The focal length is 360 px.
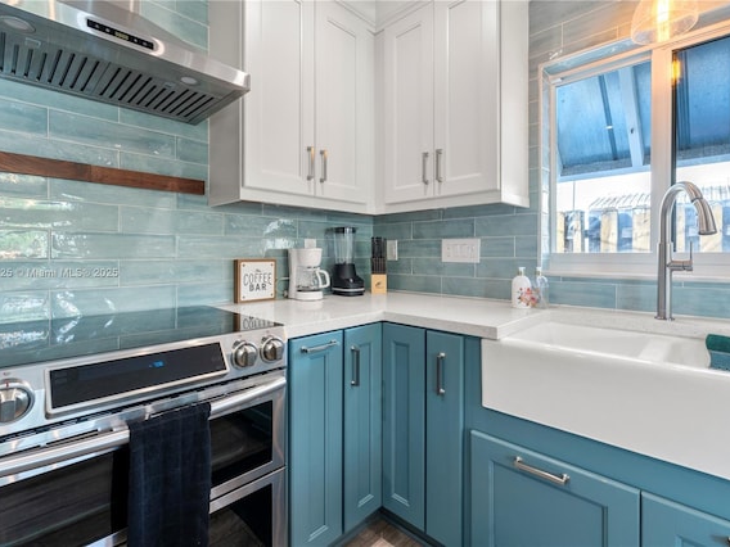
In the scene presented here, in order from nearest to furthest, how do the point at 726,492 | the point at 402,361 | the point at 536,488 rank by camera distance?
the point at 726,492 → the point at 536,488 → the point at 402,361

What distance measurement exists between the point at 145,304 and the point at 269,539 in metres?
0.98

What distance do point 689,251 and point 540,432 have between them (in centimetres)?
95

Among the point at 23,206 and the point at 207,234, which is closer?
the point at 23,206

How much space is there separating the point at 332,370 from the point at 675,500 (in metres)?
1.01

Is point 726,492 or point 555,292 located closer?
point 726,492

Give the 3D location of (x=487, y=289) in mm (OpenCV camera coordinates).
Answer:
(629, 82, 1870)

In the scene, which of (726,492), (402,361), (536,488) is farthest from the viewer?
(402,361)

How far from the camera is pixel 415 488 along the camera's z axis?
1.43 metres

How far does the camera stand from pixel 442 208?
189cm

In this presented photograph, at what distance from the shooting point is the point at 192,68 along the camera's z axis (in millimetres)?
1118

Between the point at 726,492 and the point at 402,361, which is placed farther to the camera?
the point at 402,361

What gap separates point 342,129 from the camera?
1.82 m

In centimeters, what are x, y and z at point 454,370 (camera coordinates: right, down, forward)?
(32, 34, 129)

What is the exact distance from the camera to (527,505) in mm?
1141

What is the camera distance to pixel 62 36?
943 mm

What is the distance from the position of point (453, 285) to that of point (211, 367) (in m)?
1.37

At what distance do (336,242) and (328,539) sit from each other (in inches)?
55.5

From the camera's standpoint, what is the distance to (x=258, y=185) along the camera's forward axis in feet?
4.88

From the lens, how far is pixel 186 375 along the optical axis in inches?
37.6

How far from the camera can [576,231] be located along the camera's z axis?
5.71ft

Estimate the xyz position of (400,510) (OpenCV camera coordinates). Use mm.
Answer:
(143, 962, 1480)

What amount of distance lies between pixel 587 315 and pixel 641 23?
1.06 metres
